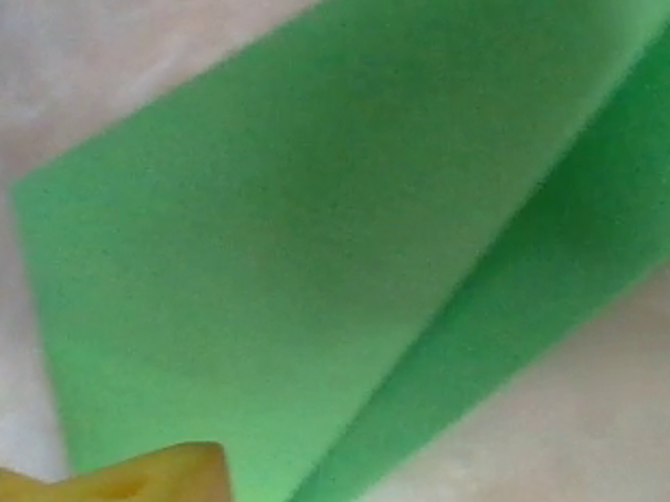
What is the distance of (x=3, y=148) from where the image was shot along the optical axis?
222 mm

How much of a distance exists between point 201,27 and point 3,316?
10.4 centimetres

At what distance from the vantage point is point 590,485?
0.123m

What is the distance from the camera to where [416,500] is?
145mm

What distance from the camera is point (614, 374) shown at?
4.63 inches

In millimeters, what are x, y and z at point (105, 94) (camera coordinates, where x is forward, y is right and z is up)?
(191, -49, 34)

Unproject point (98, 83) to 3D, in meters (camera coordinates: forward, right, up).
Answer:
(0.192, -0.051, 0.037)

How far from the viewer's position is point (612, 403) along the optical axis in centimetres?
11.8

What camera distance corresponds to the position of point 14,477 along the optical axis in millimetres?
168

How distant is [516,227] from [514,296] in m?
0.010

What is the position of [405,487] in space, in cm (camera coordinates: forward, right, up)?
(14.6, 1.2, -3.9)

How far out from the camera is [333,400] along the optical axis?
0.143m

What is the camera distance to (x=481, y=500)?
136 millimetres

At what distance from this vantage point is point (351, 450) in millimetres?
146

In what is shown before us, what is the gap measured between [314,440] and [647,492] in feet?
0.182

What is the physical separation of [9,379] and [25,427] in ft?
0.042
